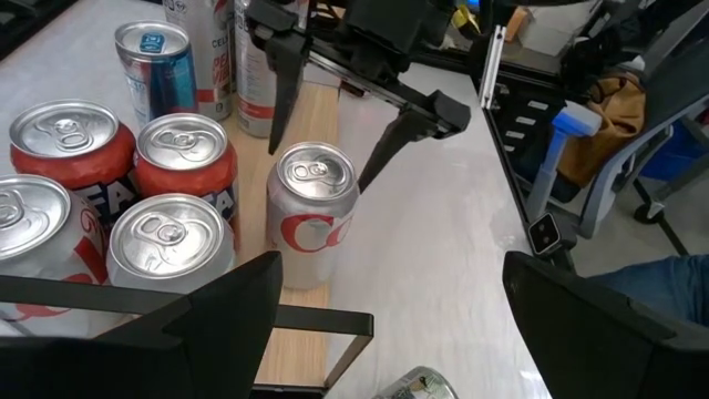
the silver-and-red cola can seen at (311, 188) separation from fingertips: 5.1 in
forward TCP travel left to the blue-tabbed can seen at (153, 49): 7.6 in
tool-frame planar gripper move to the red can seen at (72, 147): Left by 7.1 in, up by 0.6 in
the blue-tabbed can seen at (153, 49) lateral offset from the fingertips: Left by 6.4 in
forward gap from the jaw tips along the tool axis to the red can seen at (72, 147): 4.4 in
